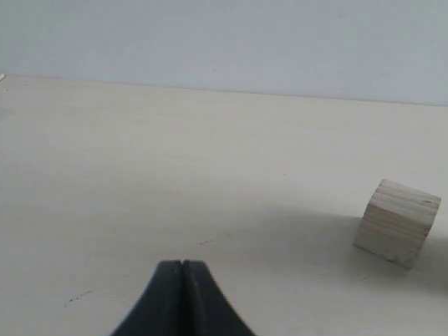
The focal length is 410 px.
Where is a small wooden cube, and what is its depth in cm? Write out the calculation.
Pixel: (399, 216)
Endpoints: (382, 257), (411, 189)
Apparent size = √((411 − 382)² + (257 − 189)²) = 74 px
Physical size ≈ 6.5 cm
Distance from the camera = focal length × physical size / apparent size = 410 × 6.5 / 74 = 36.0 cm
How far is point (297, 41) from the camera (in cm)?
61.1
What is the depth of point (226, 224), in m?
0.402
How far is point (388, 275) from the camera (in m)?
0.354
